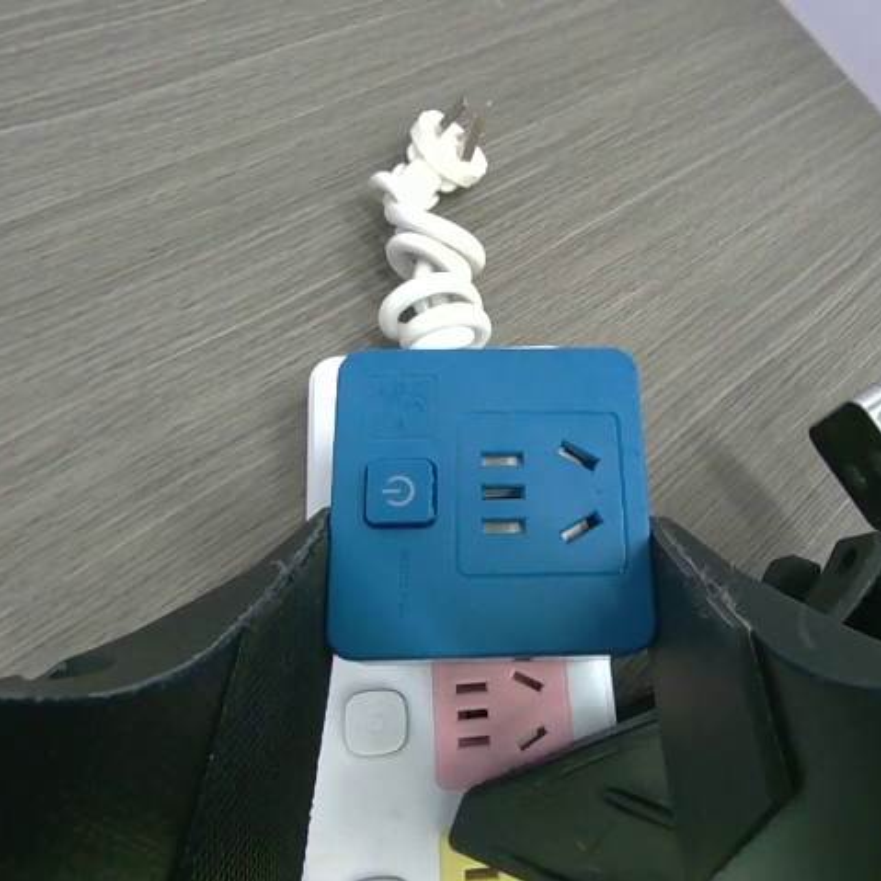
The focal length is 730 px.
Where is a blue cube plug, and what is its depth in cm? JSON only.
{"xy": [491, 506], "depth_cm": 13.3}
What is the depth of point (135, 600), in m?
0.198
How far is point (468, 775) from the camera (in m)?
0.180
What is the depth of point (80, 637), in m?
0.190
